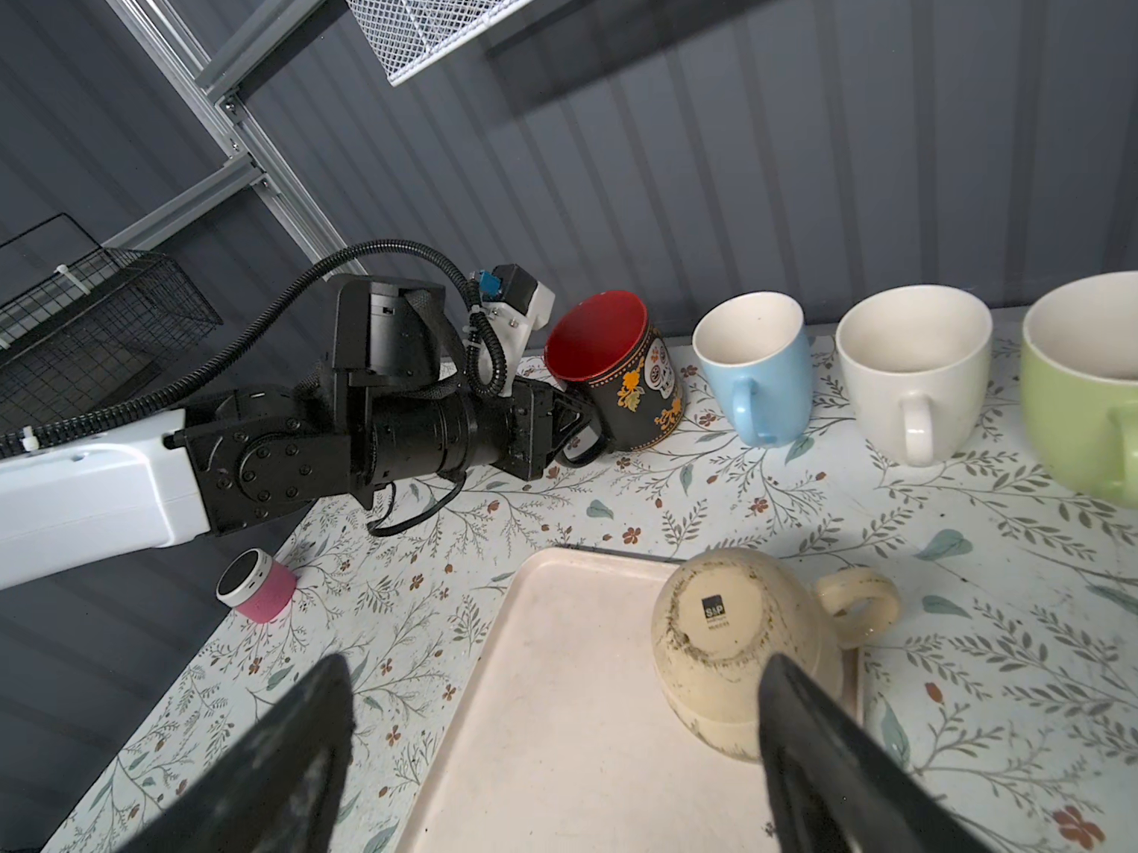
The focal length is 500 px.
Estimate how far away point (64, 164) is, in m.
0.575
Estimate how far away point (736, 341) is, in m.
0.423
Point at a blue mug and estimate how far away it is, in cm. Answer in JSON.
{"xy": [748, 341], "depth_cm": 42.3}
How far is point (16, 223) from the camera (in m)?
0.543
